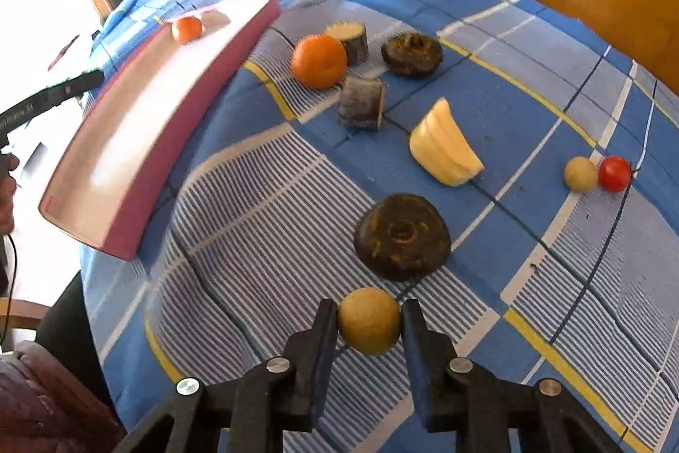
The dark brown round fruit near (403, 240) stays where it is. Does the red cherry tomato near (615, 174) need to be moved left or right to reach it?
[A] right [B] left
B

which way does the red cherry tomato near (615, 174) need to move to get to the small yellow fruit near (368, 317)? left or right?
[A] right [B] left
B

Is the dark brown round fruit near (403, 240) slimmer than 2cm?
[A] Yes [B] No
B

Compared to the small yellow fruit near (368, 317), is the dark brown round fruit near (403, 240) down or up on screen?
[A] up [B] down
A

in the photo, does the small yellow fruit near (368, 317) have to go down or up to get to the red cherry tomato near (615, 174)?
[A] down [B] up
B

